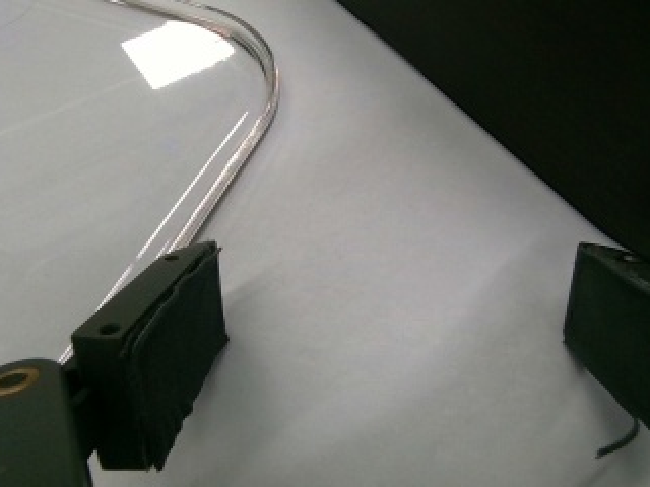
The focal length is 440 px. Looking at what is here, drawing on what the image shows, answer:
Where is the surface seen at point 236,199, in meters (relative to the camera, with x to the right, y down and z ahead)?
(-0.024, -0.012, 0.122)

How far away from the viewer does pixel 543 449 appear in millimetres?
88

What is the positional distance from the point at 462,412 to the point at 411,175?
0.063 metres

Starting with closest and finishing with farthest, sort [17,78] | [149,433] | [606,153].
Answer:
1. [149,433]
2. [606,153]
3. [17,78]

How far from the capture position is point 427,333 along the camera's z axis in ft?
0.331

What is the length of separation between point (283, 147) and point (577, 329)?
3.51 inches

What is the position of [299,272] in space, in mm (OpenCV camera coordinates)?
(-6, 7, 110)

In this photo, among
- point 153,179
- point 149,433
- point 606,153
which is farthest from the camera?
point 153,179

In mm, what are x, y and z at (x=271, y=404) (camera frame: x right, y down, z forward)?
(-11, 35, 96)

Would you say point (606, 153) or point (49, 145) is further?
point (49, 145)

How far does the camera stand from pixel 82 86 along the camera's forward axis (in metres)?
0.146

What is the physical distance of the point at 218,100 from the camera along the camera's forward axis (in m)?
0.140

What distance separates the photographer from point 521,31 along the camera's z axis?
98 millimetres

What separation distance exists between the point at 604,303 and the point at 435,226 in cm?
4.6

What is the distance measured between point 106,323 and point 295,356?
47 mm

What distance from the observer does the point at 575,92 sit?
9.4 cm

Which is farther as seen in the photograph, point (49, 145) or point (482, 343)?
point (49, 145)

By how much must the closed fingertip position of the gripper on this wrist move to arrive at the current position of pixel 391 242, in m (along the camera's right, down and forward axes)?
(-0.001, -0.008, 0.000)

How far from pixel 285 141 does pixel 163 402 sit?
0.083 m

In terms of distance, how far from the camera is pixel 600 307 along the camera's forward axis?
7.7 centimetres

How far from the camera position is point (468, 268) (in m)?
0.108

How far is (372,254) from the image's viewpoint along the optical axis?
11.1 cm

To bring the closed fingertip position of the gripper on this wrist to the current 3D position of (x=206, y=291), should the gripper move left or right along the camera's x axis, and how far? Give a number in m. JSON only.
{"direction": "left", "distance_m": 0.039}

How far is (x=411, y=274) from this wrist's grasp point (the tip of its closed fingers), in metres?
0.006

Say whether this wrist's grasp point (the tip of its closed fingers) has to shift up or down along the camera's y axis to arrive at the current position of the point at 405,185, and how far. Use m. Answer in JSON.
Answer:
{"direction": "up", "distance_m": 0.023}

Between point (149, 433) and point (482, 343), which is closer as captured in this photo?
point (149, 433)

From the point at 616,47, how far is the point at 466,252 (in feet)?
0.176
